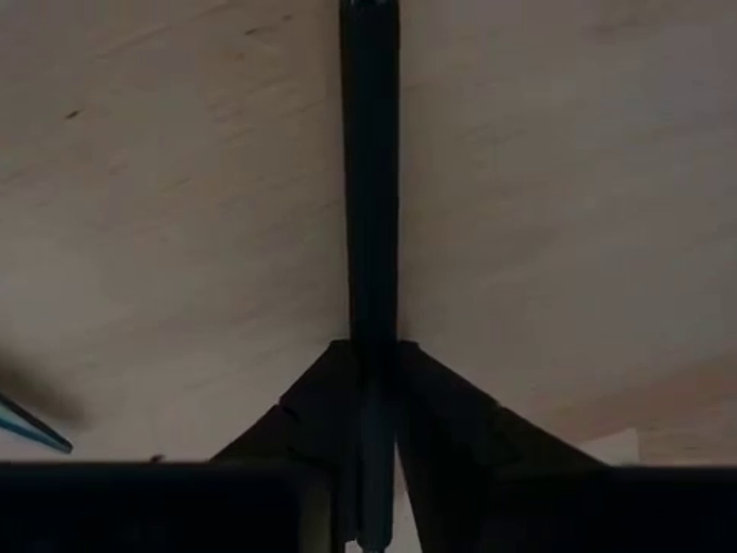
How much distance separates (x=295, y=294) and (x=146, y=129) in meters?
0.04

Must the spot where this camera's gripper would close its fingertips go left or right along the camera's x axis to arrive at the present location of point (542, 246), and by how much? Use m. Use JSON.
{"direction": "right", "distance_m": 0.035}

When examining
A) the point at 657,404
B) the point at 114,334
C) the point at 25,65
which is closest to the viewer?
the point at 25,65

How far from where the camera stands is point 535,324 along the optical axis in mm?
118

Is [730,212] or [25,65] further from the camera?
[730,212]

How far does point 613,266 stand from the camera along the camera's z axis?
11.4 centimetres

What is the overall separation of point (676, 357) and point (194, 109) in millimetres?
125

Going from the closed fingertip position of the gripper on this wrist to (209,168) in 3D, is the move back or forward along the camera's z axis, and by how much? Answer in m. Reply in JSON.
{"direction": "back", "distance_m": 0.017}

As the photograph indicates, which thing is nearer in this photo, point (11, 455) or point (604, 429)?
point (11, 455)

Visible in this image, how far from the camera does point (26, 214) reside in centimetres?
9.2

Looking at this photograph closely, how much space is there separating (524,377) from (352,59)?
3.29 inches

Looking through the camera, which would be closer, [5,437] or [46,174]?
[46,174]

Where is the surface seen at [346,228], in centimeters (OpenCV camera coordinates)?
(-0.5, -1.0, 9.9)

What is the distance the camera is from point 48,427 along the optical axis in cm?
10.8

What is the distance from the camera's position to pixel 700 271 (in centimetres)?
11.7

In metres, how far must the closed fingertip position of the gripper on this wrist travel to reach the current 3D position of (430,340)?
0.01

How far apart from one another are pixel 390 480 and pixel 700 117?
0.326ft

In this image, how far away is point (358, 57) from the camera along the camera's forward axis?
0.08 meters

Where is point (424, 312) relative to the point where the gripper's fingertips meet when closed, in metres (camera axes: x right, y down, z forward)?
(0.010, -0.012, 0.003)

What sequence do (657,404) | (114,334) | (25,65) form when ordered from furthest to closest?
(657,404) > (114,334) > (25,65)

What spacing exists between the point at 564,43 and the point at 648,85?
0.02m

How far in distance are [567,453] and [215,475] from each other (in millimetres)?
46

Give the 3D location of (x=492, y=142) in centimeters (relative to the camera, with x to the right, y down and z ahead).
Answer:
(2.4, -2.6, 9.8)

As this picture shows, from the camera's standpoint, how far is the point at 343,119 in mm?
91

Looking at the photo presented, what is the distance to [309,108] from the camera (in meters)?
0.09

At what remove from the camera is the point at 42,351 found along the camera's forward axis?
0.10 m

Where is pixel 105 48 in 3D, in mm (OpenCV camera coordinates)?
(-45, -39, 82)
